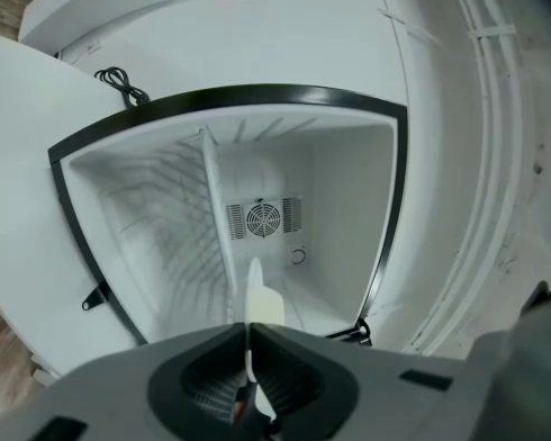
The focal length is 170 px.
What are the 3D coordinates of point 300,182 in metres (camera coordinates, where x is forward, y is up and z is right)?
(0.400, 0.089, 0.060)

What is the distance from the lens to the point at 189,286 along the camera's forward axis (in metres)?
0.402

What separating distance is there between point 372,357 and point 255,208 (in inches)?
13.88

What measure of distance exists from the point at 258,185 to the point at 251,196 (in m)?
0.030

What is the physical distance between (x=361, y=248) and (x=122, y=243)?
0.398 meters

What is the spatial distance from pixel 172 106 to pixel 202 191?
0.238 m

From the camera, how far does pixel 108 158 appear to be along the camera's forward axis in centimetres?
15.1

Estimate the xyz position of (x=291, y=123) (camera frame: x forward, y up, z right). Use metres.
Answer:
(0.196, 0.118, 0.022)

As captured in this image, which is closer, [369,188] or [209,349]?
[209,349]

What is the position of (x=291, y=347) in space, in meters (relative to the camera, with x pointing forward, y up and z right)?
(0.068, -0.060, 0.010)

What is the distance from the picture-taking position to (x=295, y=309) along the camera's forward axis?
0.351 metres

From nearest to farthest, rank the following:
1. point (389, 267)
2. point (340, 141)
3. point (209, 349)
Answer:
point (209, 349)
point (340, 141)
point (389, 267)

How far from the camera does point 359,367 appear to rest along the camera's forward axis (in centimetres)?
5.0

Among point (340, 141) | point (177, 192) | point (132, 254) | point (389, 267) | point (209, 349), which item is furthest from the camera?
point (389, 267)

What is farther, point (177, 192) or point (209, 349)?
point (177, 192)

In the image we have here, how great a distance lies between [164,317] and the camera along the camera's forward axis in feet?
0.909

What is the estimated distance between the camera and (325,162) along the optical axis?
1.149ft

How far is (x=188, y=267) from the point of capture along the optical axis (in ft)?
1.301

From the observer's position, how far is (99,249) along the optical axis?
15.1 centimetres

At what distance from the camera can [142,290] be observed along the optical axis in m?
0.228

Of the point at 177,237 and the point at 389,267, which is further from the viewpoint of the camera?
the point at 389,267

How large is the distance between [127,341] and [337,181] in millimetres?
508

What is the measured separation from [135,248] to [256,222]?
0.855 ft
